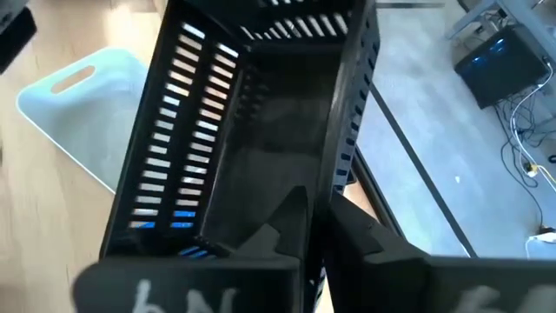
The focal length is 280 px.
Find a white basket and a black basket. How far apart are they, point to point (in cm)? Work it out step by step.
White basket: at (83, 116), depth ≈ 37.3 cm
Black basket: at (246, 127), depth ≈ 18.7 cm
Difference across the image ≈ 24.2 cm
Depth difference = 37.3 - 18.7 = 18.6 cm
Total distance = √(difference across the image² + depth difference²) = √(24.2² + 18.6²) = 30.5 cm
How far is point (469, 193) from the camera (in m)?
2.09
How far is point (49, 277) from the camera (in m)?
0.29
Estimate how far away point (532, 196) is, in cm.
238.6
